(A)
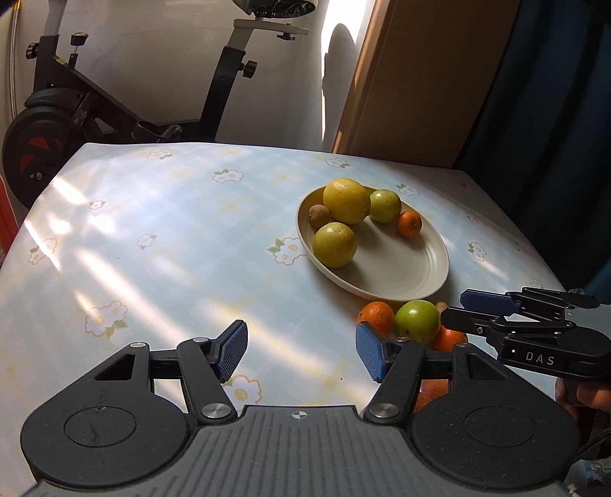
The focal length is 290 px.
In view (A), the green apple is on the right.
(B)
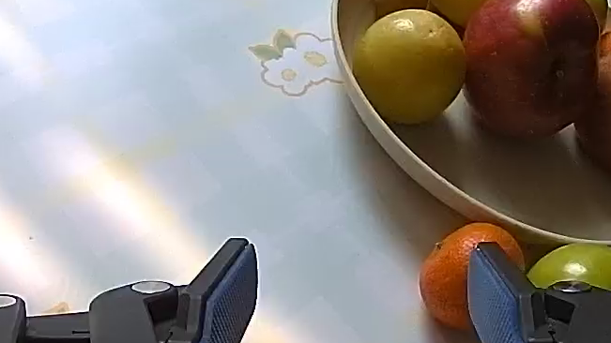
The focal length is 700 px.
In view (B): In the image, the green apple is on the right.
